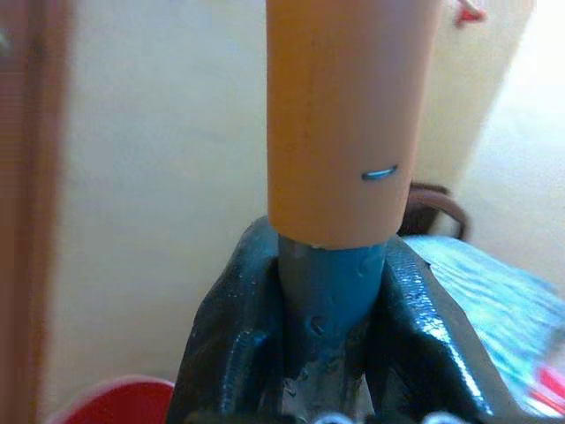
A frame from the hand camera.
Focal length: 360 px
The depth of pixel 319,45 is 5 cm.
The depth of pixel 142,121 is 55 cm.
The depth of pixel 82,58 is 47 cm.
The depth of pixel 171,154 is 61 cm.
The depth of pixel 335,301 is 6 cm.
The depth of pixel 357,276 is 6 cm.
